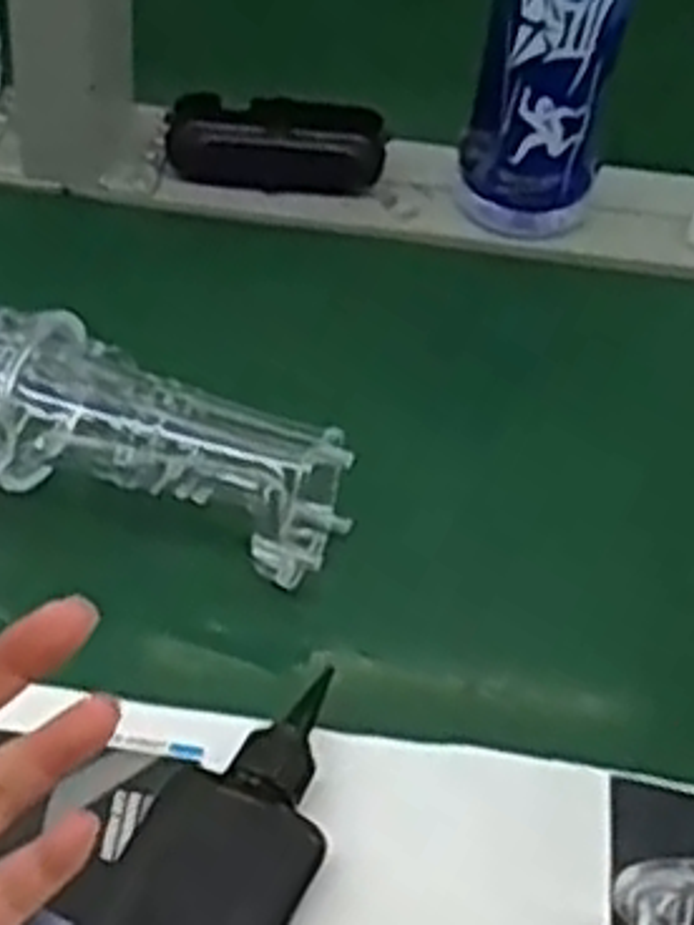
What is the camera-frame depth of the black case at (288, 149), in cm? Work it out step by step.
Edge pixels: (164, 136), (385, 153)
Actual span across the view ≈ 11.4 cm
Span in the image = √((385 − 164)² + (153 − 136)²) = 222 px
Focal length ≈ 1440 px
Distance = focal length × actual span / span in the image = 1440 × 11.4 / 222 = 73.9 cm
